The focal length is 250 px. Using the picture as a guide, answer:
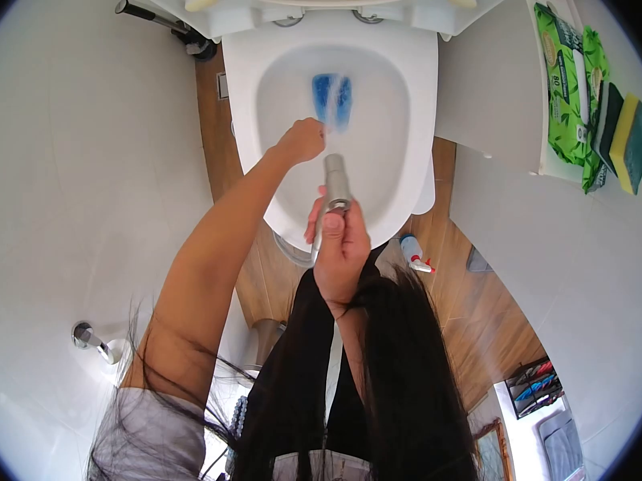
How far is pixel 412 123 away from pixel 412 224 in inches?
21.70

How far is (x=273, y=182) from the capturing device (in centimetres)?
31.2

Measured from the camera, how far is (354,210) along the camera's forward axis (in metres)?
0.241

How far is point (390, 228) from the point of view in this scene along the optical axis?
0.468 meters

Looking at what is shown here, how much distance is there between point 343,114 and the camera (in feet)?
1.725

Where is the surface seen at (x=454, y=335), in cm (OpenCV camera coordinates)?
(76.3, 53.8, 116.8)

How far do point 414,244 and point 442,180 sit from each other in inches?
10.24

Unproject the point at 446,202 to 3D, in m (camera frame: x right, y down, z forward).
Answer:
(0.468, -0.140, 0.821)

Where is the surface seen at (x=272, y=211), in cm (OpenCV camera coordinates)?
(-9.4, -5.7, 47.1)

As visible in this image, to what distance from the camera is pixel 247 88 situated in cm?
35.4

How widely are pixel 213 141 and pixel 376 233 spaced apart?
2.110 feet

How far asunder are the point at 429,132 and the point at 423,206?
339 millimetres

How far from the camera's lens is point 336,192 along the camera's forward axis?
0.212 meters

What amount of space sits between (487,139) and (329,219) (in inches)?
26.73

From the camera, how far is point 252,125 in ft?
1.280

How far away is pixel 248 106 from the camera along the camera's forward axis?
37.2 centimetres

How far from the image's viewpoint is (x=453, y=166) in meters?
0.762
